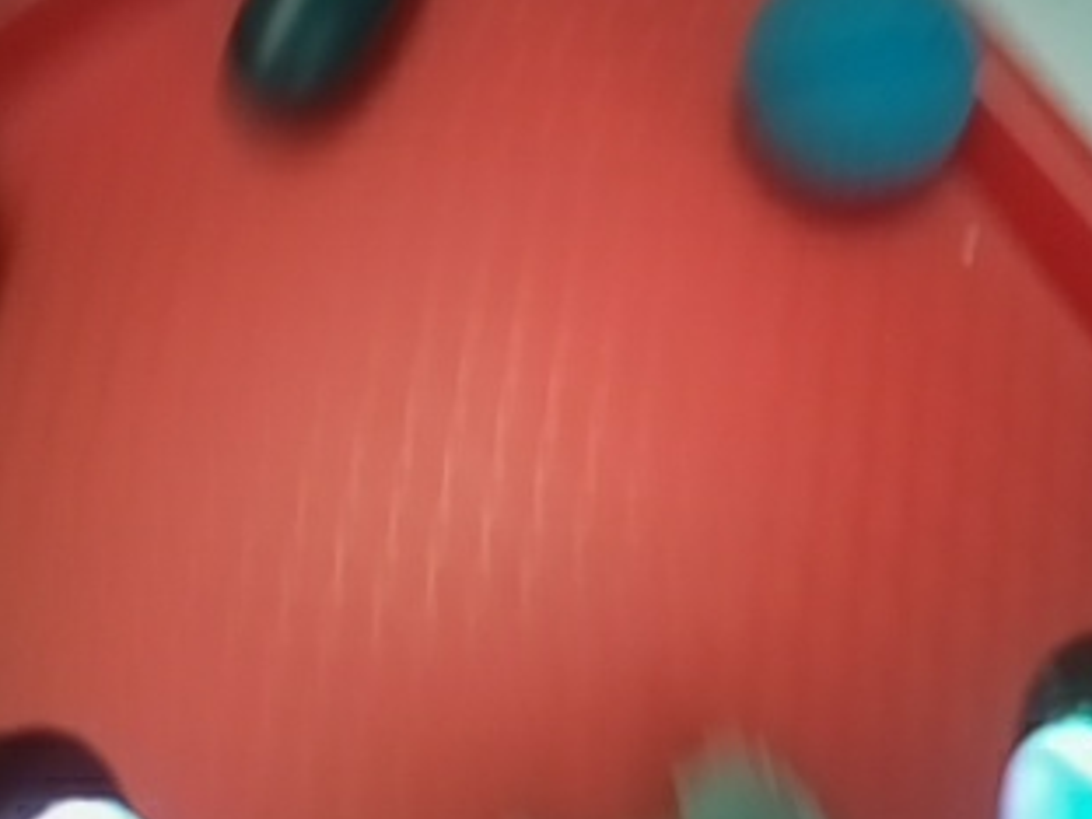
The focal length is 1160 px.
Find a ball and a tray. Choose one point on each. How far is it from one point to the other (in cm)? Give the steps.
Ball: pixel (859, 50), depth ≈ 18.5 cm
Tray: pixel (418, 470), depth ≈ 20.7 cm
Gap in the image plane ≈ 10.1 cm
Depth gap = 20.7 - 18.5 = 2.2 cm
Total distance = sqrt(gap in the image plane^2 + depth gap^2) = sqrt(10.1^2 + 2.2^2) = 10.3 cm
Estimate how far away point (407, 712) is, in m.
0.199
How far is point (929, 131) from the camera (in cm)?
19.0
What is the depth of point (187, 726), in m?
0.197
